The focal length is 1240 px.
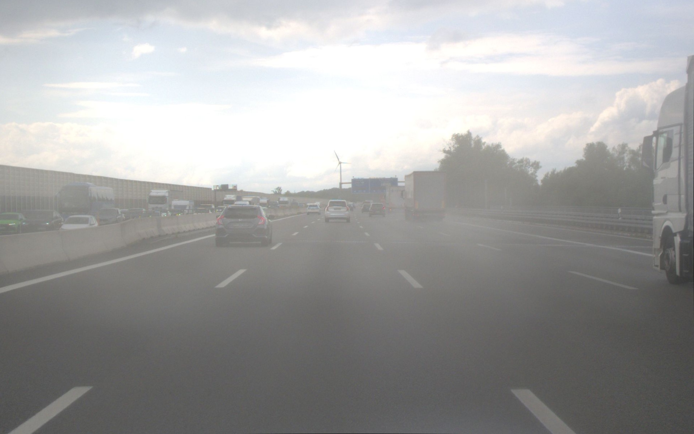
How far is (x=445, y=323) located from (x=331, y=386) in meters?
5.27

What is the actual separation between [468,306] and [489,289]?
4.01m

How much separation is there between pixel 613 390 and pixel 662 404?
2.20ft

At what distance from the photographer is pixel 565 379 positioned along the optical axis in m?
10.9

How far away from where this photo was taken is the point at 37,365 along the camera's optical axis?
11760 millimetres

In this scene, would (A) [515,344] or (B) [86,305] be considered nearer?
(A) [515,344]

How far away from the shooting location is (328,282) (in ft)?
79.0

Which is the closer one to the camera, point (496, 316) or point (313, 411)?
point (313, 411)

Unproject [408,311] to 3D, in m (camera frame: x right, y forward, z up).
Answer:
(0.91, 17.73, -1.40)

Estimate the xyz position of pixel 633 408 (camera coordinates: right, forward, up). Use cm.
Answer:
(222, 953, -150)

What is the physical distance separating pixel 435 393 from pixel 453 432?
6.14 feet

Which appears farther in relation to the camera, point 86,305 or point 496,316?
point 86,305

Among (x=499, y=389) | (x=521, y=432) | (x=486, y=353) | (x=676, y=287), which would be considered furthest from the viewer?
(x=676, y=287)

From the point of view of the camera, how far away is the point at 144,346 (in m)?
13.4

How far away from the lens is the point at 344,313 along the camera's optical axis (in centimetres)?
1739

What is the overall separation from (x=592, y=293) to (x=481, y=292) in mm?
1892

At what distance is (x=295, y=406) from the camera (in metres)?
9.43

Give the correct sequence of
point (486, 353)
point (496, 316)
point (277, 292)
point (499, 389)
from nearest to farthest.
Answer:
point (499, 389), point (486, 353), point (496, 316), point (277, 292)

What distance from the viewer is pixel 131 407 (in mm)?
9427

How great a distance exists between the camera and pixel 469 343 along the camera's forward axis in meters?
13.8

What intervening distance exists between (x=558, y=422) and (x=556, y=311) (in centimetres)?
904

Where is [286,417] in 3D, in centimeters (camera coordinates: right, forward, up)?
(-43, 900, -148)

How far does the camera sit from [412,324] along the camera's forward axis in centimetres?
1581
